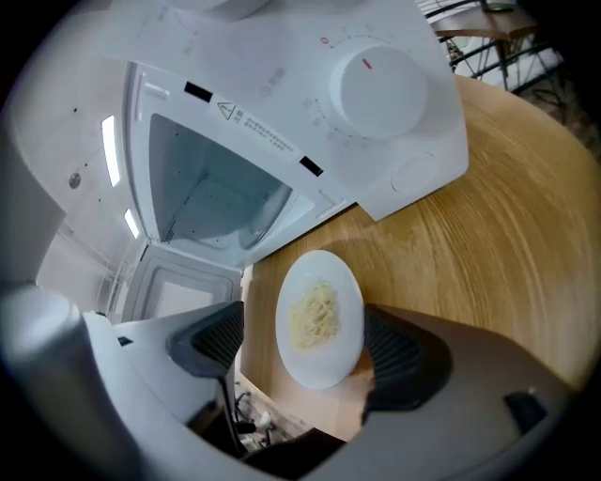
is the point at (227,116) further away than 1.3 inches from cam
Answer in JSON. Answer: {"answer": true}
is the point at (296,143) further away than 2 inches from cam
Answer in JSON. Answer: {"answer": true}
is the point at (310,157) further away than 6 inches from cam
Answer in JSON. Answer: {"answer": false}
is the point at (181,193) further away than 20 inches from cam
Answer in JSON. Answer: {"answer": false}
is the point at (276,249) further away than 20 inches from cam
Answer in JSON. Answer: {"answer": false}
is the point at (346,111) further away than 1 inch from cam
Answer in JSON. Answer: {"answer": true}
